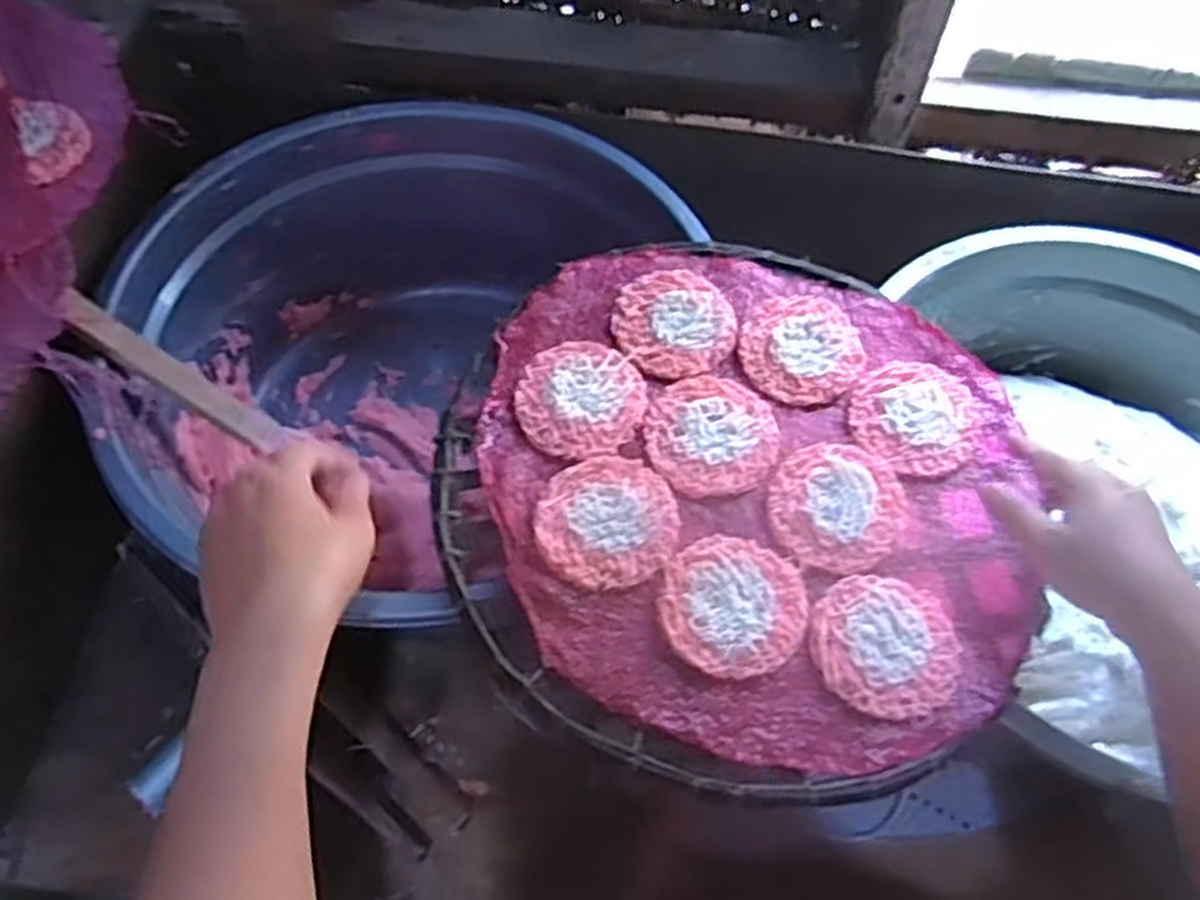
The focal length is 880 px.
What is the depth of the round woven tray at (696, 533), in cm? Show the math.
Opposite edges: (437, 488), (1031, 488)
Real size ≈ 35.0 cm
Size in pixels = 1031 - 437 = 594 px
Distance = focal length · real size / size in pixels = 880 · 35.0 / 594 = 51.9 cm
